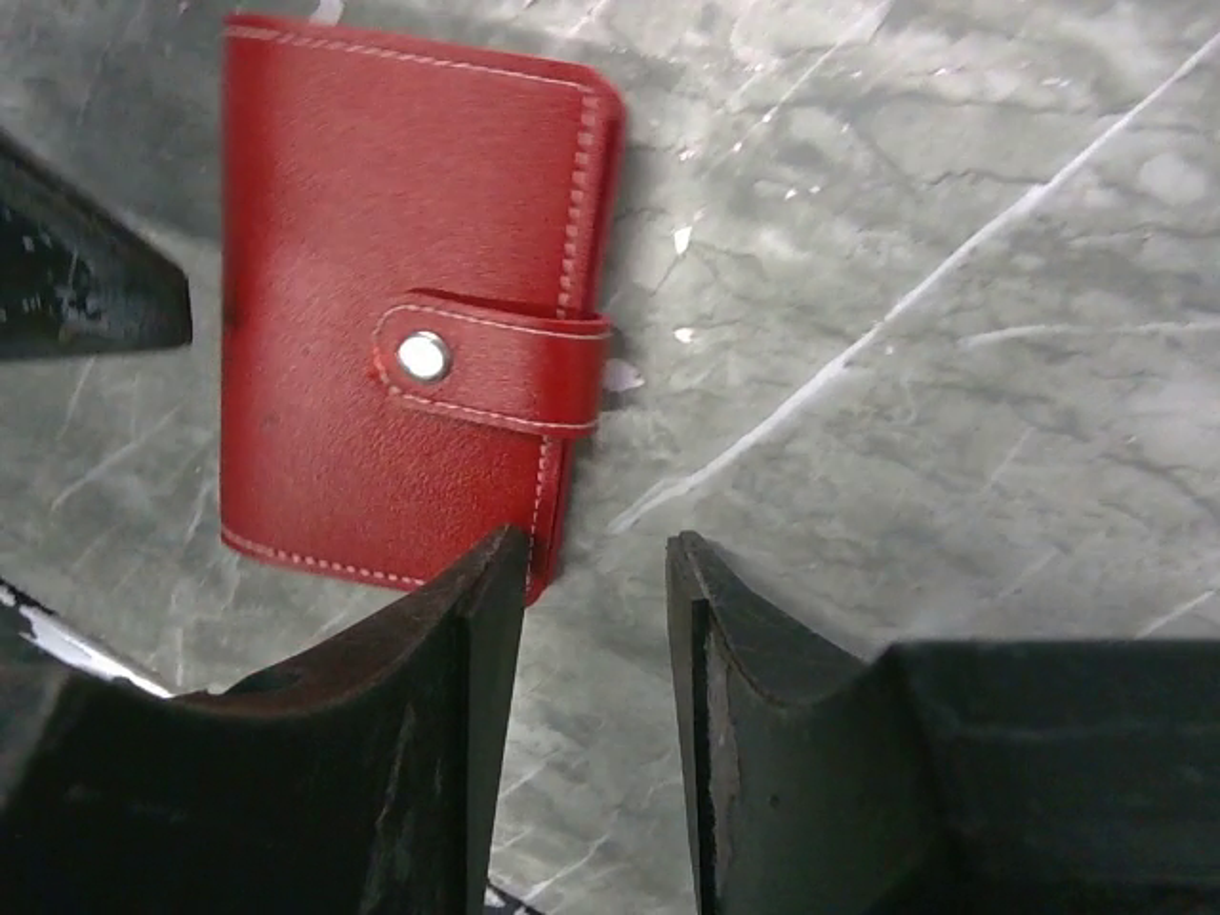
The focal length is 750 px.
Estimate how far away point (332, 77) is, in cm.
12.8
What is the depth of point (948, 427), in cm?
13.7
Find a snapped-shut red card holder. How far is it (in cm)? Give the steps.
Pixel: (422, 185)
Opposite edges: (385, 586), (428, 42)
Apparent size = √((428 - 385)² + (586 - 42)²) = 546 px
True size ≈ 10.3 cm
Distance from the camera = focal length × true size / apparent size = 750 × 10.3 / 546 = 14.1 cm
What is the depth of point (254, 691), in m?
0.072
